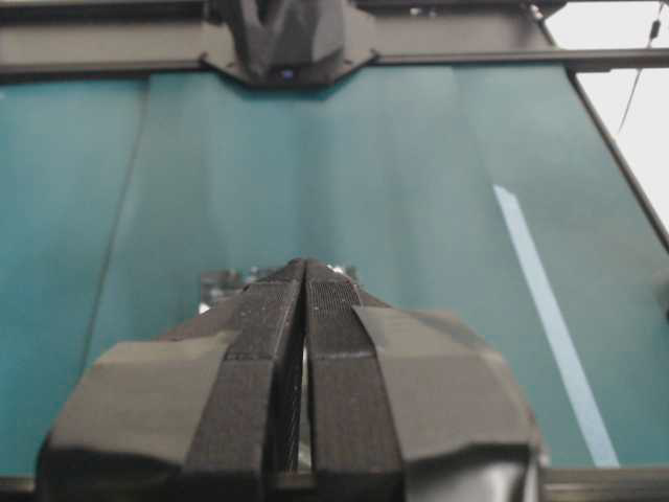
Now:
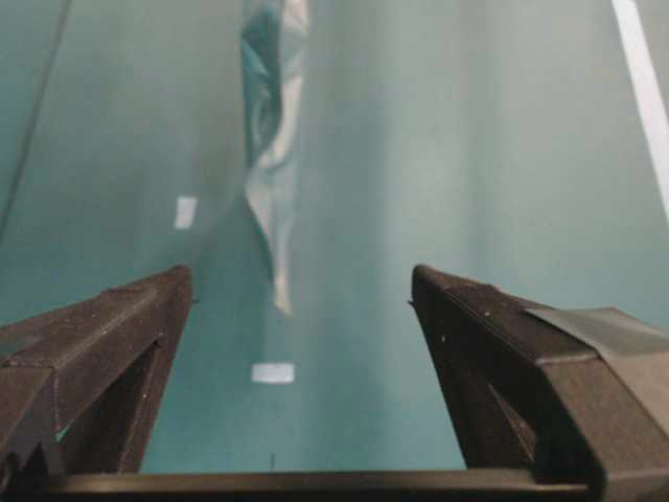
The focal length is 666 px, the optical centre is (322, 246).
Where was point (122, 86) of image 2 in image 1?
[162, 277]
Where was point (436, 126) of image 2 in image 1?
[385, 280]
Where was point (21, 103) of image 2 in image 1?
[92, 296]
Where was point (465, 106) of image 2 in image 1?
[404, 264]
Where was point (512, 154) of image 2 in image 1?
[441, 293]
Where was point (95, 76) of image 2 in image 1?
[142, 273]
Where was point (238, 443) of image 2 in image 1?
out of view
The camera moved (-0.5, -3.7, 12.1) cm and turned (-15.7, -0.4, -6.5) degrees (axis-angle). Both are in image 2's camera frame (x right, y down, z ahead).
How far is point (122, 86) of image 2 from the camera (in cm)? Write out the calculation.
In image 1: (162, 277)
Lens distortion: small
With the camera's turn undone = (162, 277) rotated by (15.7, 0.4, 6.5) degrees = (170, 73)
Disparity in x = 170 - 122 = 48 px
Pixels from centre = 170 - 322 = -152 px
Depth = (focal length * move right - pixels from centre * move ahead) / disparity = (666 * (-0.5) - (-152) * 12.1) / 48 = (-333 - (-1839.2)) / 48 = 1506.2 / 48 = 31.4 cm
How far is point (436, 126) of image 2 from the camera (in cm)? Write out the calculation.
In image 1: (385, 280)
Lens distortion: small
With the camera's turn undone = (385, 280) rotated by (15.7, 0.4, 6.5) degrees = (397, 103)
Disparity in x = 397 - 436 = -39 px
Pixels from centre = 397 - 322 = 75 px
Depth = (focal length * move right - pixels from centre * move ahead) / disparity = (666 * (-0.5) - 75 * 12.1) / (-39) = (-333 - 907.5) / (-39) = -1240.5 / (-39) = 31.8 cm
